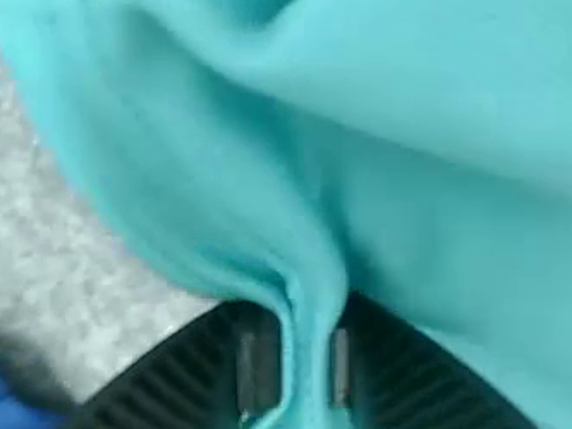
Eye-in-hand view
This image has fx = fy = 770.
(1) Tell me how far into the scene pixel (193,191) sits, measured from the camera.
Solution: 10.9 centimetres
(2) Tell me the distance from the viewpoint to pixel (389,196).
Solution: 11.1 centimetres
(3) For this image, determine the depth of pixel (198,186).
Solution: 10.8 centimetres
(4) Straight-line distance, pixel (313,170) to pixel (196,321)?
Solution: 2.9 centimetres
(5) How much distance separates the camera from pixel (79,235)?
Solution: 12.2 centimetres
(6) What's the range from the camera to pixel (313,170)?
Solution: 11.1 centimetres
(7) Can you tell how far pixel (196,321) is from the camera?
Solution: 11.7 centimetres
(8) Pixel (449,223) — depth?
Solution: 11.2 centimetres
